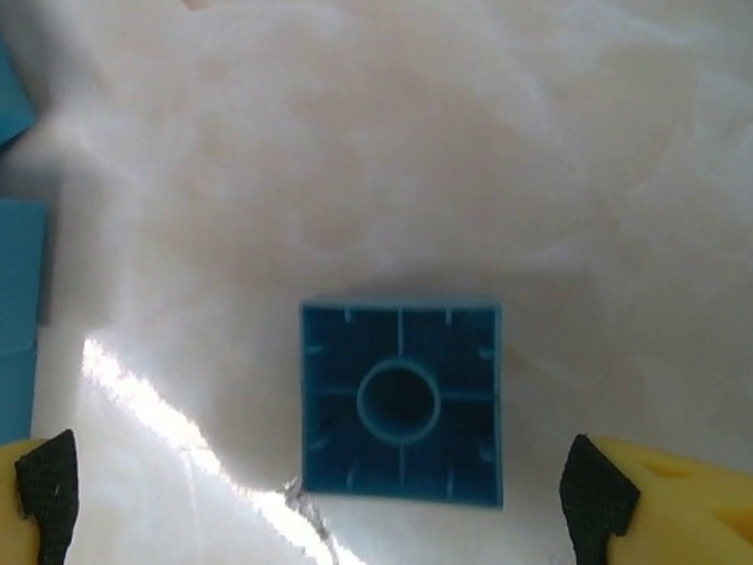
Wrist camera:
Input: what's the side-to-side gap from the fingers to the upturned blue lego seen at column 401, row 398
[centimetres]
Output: right 1.4
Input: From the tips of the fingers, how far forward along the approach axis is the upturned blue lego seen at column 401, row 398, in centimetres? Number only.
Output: 1.5
